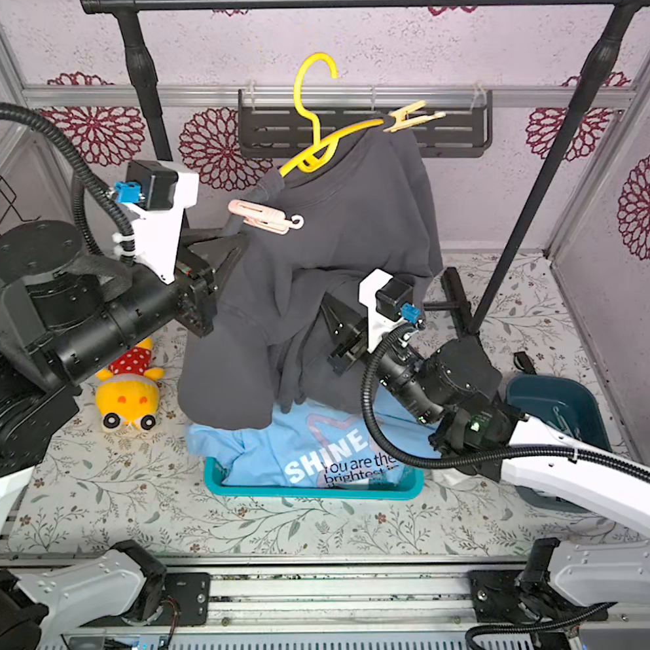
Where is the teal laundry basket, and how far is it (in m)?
(410, 493), 0.763 m
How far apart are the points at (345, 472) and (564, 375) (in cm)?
55.5
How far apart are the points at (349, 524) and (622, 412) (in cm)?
63.3
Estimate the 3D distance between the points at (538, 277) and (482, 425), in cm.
78.7
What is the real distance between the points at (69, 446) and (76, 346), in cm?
66.6
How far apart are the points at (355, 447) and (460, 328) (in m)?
0.41
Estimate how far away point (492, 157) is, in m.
1.08
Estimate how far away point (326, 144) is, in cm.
51.8
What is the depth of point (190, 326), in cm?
41.8
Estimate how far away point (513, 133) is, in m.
1.04
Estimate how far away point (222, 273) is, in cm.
46.8
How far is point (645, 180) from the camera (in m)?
0.97
